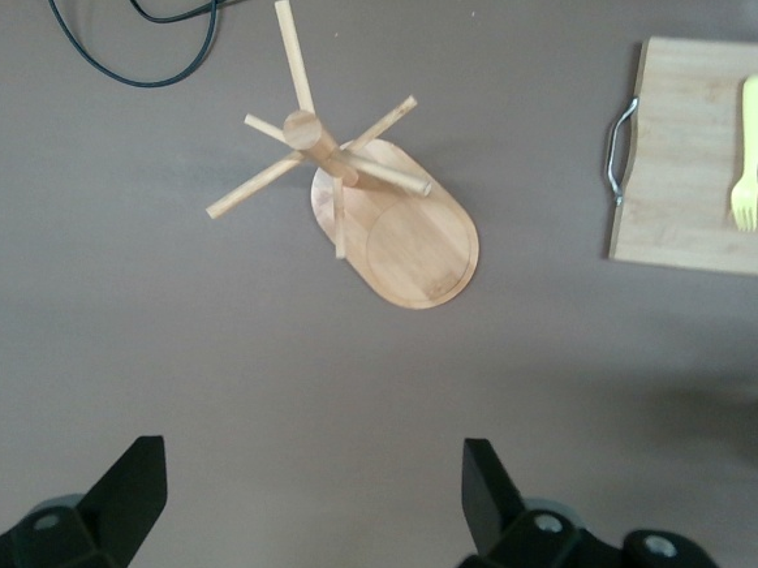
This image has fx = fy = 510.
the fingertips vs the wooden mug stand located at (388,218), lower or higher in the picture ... lower
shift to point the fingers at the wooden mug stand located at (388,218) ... 6.0 centimetres to the right and 9.2 centimetres up
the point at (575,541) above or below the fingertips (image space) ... below
